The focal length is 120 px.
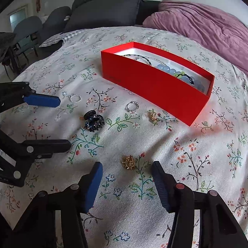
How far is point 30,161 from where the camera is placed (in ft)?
0.251

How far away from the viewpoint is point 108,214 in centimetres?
8.5

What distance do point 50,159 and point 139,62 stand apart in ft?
0.543

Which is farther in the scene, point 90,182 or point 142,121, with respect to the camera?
point 142,121

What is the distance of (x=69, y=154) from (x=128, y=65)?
143mm

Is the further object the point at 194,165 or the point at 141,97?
the point at 141,97

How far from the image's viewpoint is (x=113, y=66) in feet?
0.586

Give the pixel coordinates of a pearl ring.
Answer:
[74,98]

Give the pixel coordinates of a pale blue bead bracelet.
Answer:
[167, 69]

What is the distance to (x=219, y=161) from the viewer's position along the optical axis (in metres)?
0.111

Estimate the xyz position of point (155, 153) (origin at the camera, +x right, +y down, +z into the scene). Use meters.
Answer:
(0.035, 0.033, 0.124)

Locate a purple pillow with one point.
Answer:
(218, 36)

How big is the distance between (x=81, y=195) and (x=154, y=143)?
0.097m

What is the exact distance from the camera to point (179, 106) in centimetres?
14.4

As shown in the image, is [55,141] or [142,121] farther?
[142,121]

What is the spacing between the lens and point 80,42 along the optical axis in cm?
45.5

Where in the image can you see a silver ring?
(132,106)

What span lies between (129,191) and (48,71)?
0.347 meters

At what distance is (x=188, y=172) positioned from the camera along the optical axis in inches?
4.26

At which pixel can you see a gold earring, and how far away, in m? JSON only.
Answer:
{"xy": [152, 117], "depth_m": 0.154}

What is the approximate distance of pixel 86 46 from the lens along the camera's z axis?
0.380 metres

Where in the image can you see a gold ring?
(129, 162)

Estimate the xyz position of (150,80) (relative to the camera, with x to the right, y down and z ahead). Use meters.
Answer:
(0.036, -0.059, 0.149)
